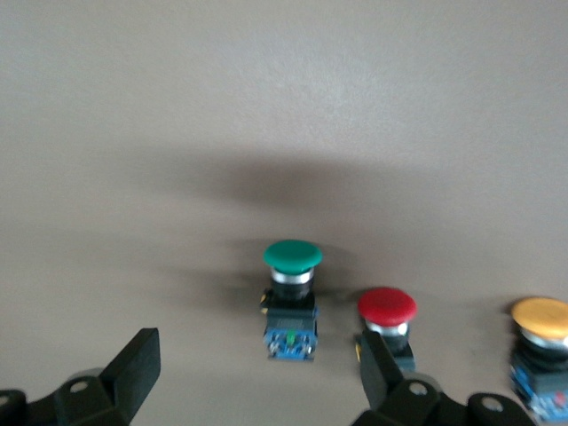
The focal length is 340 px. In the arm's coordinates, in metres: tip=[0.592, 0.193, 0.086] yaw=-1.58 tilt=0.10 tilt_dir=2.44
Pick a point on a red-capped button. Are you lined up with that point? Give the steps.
Red-capped button: pixel (387, 319)
Going straight down, the gripper lands at: (275, 285)
Gap right in the image ≈ 0.073 m
Gap up in the image ≈ -0.020 m
Image right, in the arm's axes = (cos(yaw), sin(yaw)) = (cos(-1.58), sin(-1.58)) = (-0.009, -1.000)
Image up, in the arm's axes = (-sin(yaw), cos(yaw)) = (1.000, -0.009)
Move = gap right · image right + gap up · image up = 0.073 · (-0.009, -1.000) + (-0.020) · (1.000, -0.009) = (-0.021, -0.073) m
Goal = tip + move = (0.592, 0.193) + (-0.021, -0.073) = (0.571, 0.120) m
Distance to move = √((-0.021)² + (-0.073)²) = 0.076 m
Lined up (within 0.02 m)? 0.076 ≥ 0.02, so no
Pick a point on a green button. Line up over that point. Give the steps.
Green button: pixel (291, 303)
Going straight down, the gripper lands at: (275, 285)
Gap right in the image ≈ 0.011 m
Gap up in the image ≈ -0.012 m
Image right, in the arm's axes = (cos(yaw), sin(yaw)) = (cos(-1.58), sin(-1.58)) = (-0.009, -1.000)
Image up, in the arm's axes = (-sin(yaw), cos(yaw)) = (1.000, -0.009)
Move = gap right · image right + gap up · image up = 0.011 · (-0.009, -1.000) + (-0.012) · (1.000, -0.009) = (-0.012, -0.011) m
Goal = tip + move = (0.592, 0.193) + (-0.012, -0.011) = (0.580, 0.182) m
Distance to move = √((-0.012)² + (-0.011)²) = 0.016 m
Lined up already (within 0.02 m)? 0.016 < 0.02, so yes
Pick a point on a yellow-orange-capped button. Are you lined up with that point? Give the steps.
Yellow-orange-capped button: pixel (541, 343)
Going straight down, the gripper lands at: (275, 285)
Gap right in the image ≈ 0.177 m
Gap up in the image ≈ -0.039 m
Image right, in the arm's axes = (cos(yaw), sin(yaw)) = (cos(-1.58), sin(-1.58)) = (-0.009, -1.000)
Image up, in the arm's axes = (-sin(yaw), cos(yaw)) = (1.000, -0.009)
Move = gap right · image right + gap up · image up = 0.177 · (-0.009, -1.000) + (-0.039) · (1.000, -0.009) = (-0.041, -0.177) m
Goal = tip + move = (0.592, 0.193) + (-0.041, -0.177) = (0.551, 0.016) m
Distance to move = √((-0.041)² + (-0.177)²) = 0.182 m
Lined up (within 0.02 m)? 0.182 ≥ 0.02, so no
